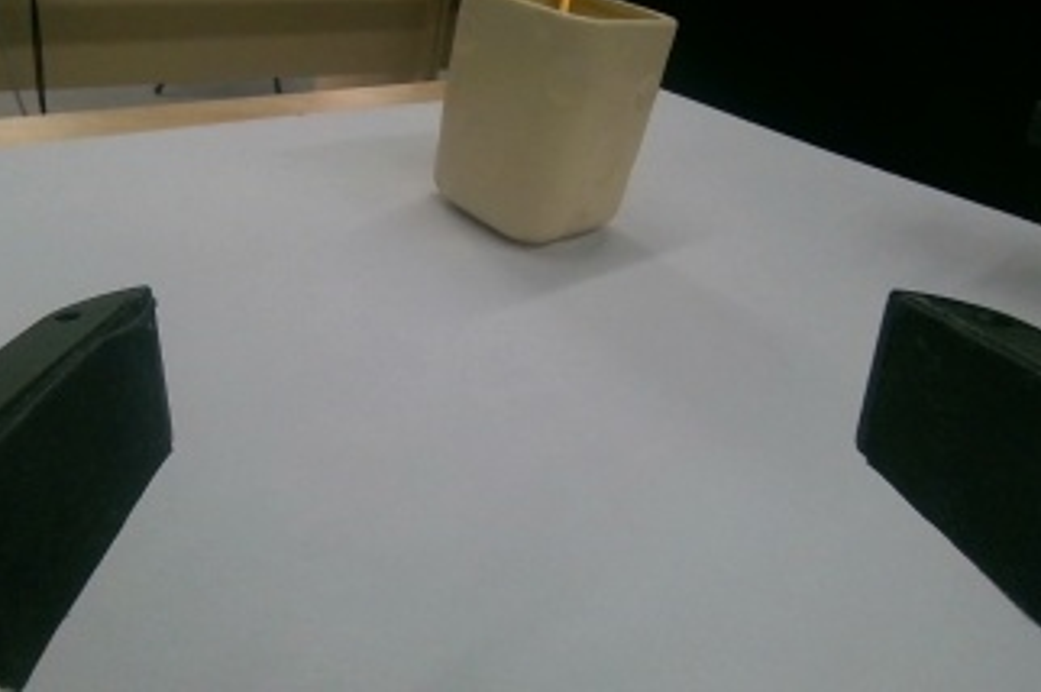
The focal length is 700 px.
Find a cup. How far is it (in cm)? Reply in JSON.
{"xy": [554, 108], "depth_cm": 31.0}
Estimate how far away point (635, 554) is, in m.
0.20
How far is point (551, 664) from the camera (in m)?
0.17
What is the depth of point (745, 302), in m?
0.34
